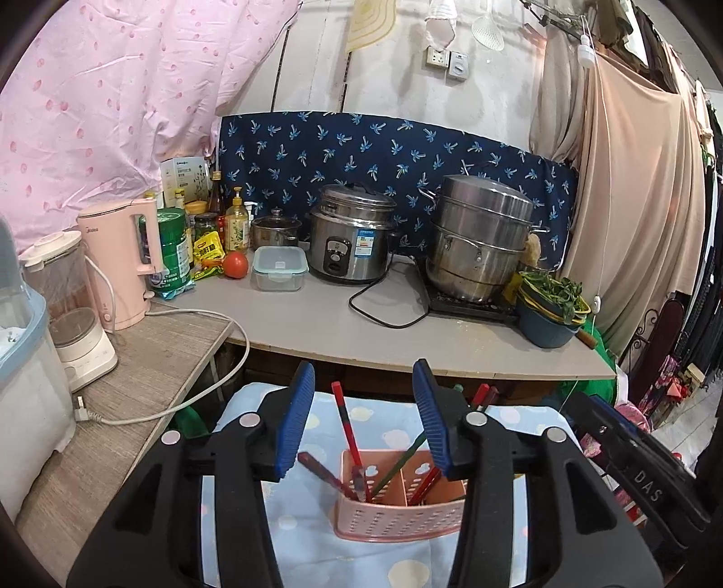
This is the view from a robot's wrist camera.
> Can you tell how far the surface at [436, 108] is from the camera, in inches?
35.1 in
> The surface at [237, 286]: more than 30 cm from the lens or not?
yep
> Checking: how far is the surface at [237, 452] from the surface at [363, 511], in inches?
8.2 in
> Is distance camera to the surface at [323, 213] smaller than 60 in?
yep
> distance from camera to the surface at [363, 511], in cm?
19.6 cm
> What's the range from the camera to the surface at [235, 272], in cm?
72.1 cm
